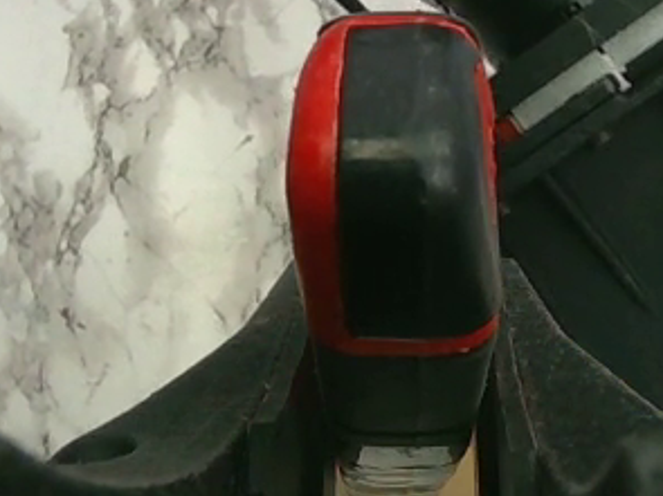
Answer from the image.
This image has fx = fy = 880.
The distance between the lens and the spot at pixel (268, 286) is 46.0 centimeters.
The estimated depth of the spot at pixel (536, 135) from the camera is 19.7 centimeters.
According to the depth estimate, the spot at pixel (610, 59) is 19.8 centimeters from the camera.
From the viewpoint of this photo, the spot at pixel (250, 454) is 7.7 centimeters away.
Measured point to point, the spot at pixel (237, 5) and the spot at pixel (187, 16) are 3.3 centimeters apart.
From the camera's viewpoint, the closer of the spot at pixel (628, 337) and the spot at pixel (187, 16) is the spot at pixel (628, 337).
